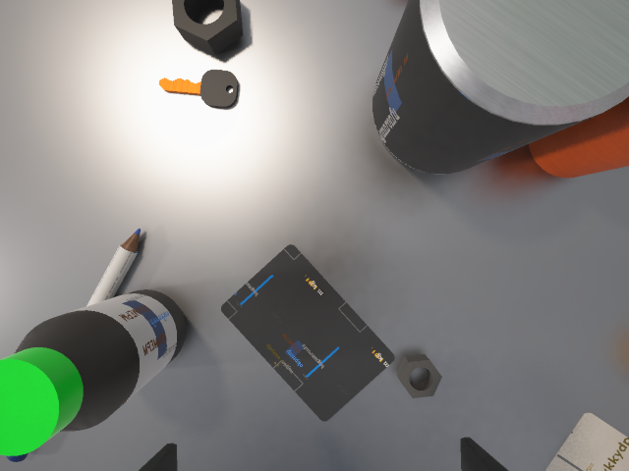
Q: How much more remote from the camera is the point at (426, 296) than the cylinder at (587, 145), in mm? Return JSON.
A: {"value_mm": 44}
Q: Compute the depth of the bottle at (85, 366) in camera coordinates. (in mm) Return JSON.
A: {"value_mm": 142}
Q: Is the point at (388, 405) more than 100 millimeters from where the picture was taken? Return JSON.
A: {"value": true}
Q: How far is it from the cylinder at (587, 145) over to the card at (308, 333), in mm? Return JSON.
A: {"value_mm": 161}
